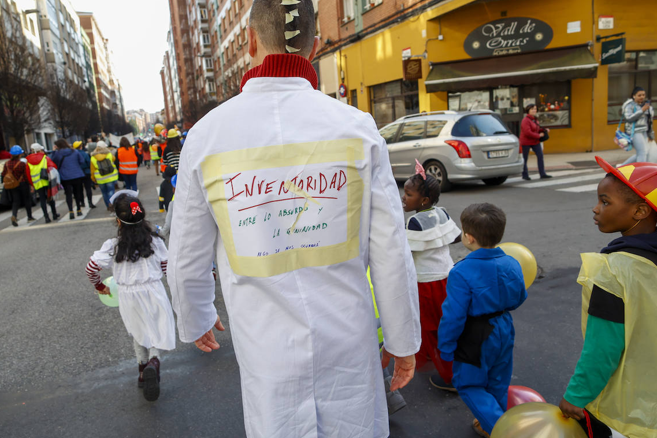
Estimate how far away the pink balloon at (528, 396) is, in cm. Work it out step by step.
Edges: (507, 407), (545, 399)
Physical size ≈ 20.1 cm
Size in the image = sqrt((545 - 507)^2 + (407 - 399)^2) = 39 px
Focal length ≈ 460 px
Depth = focal length * physical size / size in the image = 460 * 20.1 / 39 = 237.1 cm
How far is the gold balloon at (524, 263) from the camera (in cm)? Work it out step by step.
Edges: (501, 243), (530, 286)
Physical size ≈ 36.0 cm
Size in the image = sqrt((530 - 501)^2 + (286 - 243)^2) = 52 px
Depth = focal length * physical size / size in the image = 460 * 36.0 / 52 = 318.5 cm
